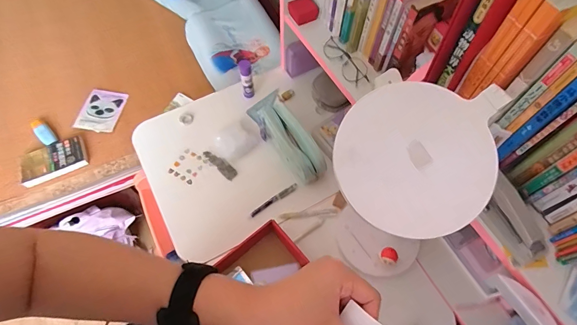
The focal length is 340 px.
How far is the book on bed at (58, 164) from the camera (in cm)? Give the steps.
Edges: (20, 173), (85, 148)
Physical span across the line of sight ≈ 20.2 cm
Span in pixels = √((85 - 20)² + (173 - 148)²) = 70 px
Depth = focal length · physical span / span in pixels = 340 · 20.2 / 70 = 98.1 cm
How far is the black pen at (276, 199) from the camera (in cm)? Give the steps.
Edges: (250, 215), (297, 185)
Physical span across the line of sight ≈ 12.6 cm
Span in pixels = √((297 - 250)² + (215 - 185)²) = 56 px
Depth = focal length · physical span / span in pixels = 340 · 12.6 / 56 = 76.5 cm
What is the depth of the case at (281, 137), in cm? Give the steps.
Edges: (259, 100), (317, 179)
Physical span across the line of sight ≈ 23.7 cm
Span in pixels = √((317 - 259)² + (179 - 100)²) = 98 px
Depth = focal length · physical span / span in pixels = 340 · 23.7 / 98 = 82.2 cm
